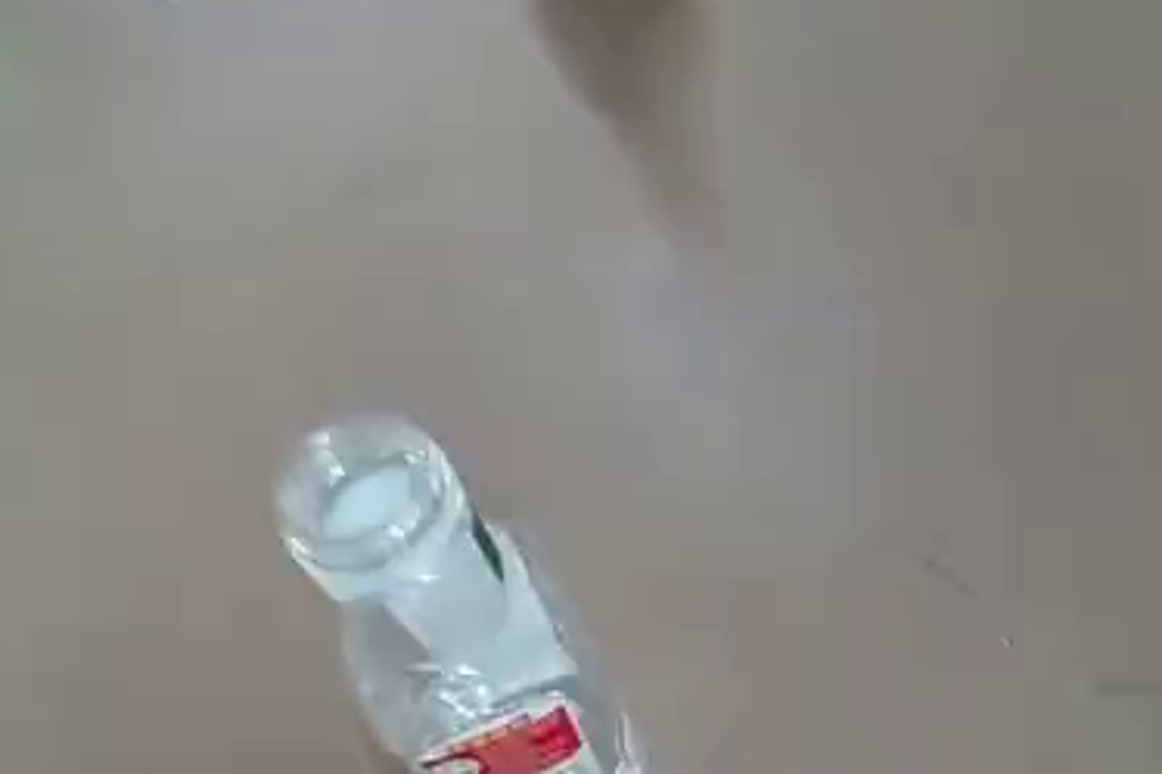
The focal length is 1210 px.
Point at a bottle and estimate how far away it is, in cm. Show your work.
Position in the image: (476, 679)
Opposite edges: (360, 705), (547, 588)
Apparent size = sqrt((547 - 360)^2 + (705 - 588)^2) = 221 px
True size: about 5.6 cm
Distance = focal length * true size / apparent size = 1210 * 5.6 / 221 = 30.7 cm
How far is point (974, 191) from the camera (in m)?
0.538
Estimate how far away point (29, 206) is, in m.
0.712
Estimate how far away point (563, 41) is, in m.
0.681
